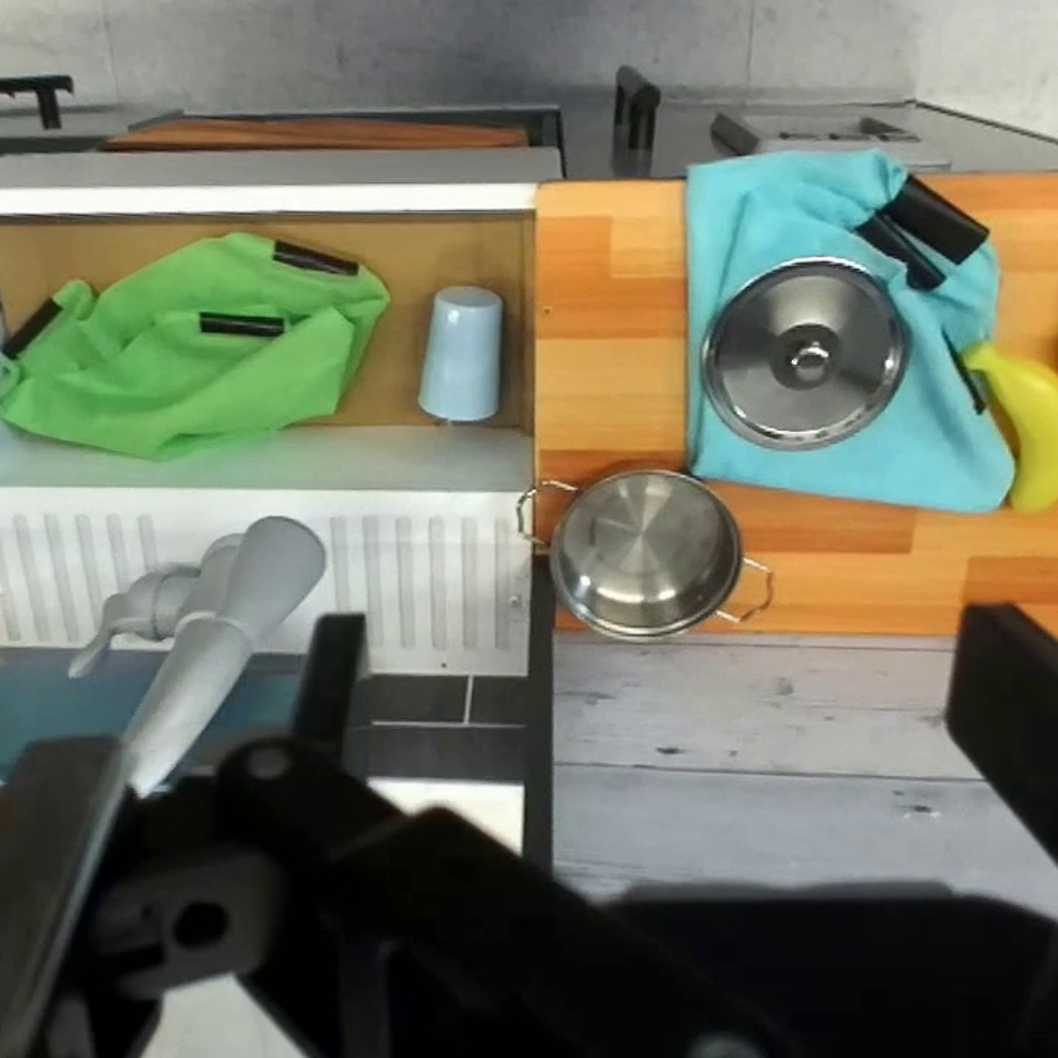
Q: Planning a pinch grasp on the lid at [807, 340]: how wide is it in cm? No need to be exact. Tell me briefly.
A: The lid at [807, 340] measures 10 cm across.
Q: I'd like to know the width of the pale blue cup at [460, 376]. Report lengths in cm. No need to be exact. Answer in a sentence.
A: The real width of the pale blue cup at [460, 376] is roughly 4 cm.
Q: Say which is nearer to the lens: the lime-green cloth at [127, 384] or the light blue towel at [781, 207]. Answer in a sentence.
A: Between the lime-green cloth at [127, 384] and the light blue towel at [781, 207], the one closer to the camera is the light blue towel.
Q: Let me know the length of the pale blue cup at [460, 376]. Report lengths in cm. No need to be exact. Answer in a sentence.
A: A ruler laid along the pale blue cup at [460, 376] would read about 8 cm.
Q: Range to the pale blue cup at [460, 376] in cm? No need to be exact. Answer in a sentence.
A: The range from the camera to the pale blue cup at [460, 376] is 62 cm.
